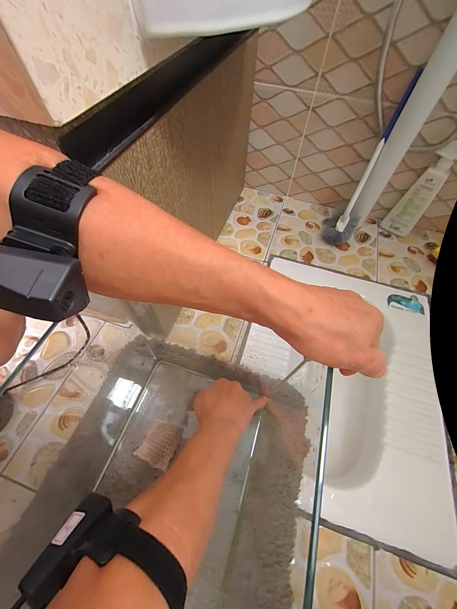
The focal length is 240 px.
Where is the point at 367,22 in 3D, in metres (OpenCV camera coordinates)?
(0.267, -0.543, 0.455)

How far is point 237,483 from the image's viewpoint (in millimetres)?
390

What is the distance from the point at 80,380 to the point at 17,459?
146mm

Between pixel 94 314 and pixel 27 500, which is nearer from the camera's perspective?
pixel 27 500

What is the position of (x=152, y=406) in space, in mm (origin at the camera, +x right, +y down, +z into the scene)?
(-144, 193, 448)

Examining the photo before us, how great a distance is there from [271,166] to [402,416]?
2.414 ft

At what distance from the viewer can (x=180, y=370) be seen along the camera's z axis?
0.479 meters

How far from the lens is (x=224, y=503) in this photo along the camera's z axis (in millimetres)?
375

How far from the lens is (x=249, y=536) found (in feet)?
1.163

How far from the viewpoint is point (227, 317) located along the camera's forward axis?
0.553 metres

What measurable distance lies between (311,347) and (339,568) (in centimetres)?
41.3

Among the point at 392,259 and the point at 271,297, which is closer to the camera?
the point at 271,297

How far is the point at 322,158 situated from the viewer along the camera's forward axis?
0.674 metres

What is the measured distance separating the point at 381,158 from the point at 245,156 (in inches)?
14.55

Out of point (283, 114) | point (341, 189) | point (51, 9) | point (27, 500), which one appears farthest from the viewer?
point (341, 189)

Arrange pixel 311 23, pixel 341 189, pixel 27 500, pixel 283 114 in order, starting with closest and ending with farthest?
pixel 27 500, pixel 311 23, pixel 283 114, pixel 341 189

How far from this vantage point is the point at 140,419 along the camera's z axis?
43.3 centimetres

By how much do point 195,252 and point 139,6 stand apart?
191 millimetres

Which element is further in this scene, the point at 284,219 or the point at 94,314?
the point at 284,219

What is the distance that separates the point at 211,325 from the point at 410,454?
453 millimetres

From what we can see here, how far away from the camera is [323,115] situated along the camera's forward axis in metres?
0.594

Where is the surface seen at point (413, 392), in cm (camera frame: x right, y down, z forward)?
(38.9, 18.5, 49.7)

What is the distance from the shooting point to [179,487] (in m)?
0.217
